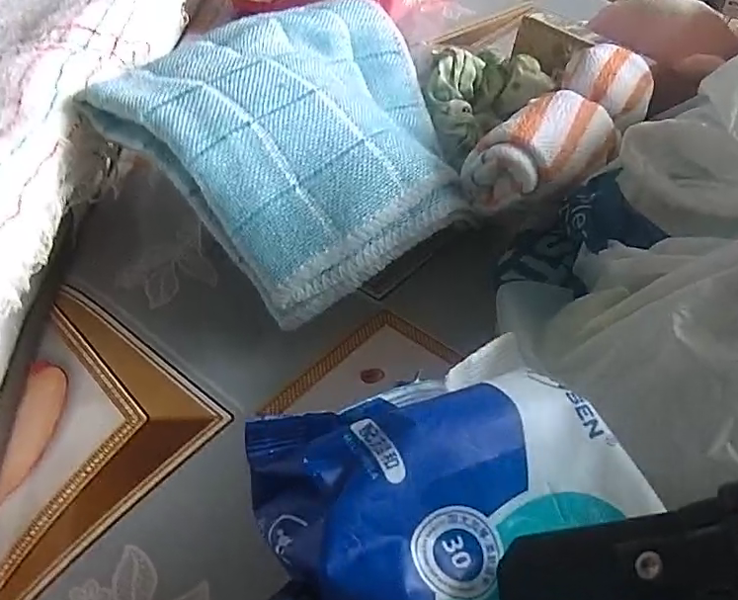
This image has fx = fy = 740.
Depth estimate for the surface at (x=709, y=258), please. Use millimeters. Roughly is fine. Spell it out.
One hundred ninety-six millimetres.
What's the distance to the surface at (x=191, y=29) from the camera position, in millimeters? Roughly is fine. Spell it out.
Four hundred eighty-eight millimetres.
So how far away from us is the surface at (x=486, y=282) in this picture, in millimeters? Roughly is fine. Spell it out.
Two hundred ninety-two millimetres.
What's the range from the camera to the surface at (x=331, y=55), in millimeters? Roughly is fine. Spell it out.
Three hundred nineteen millimetres.
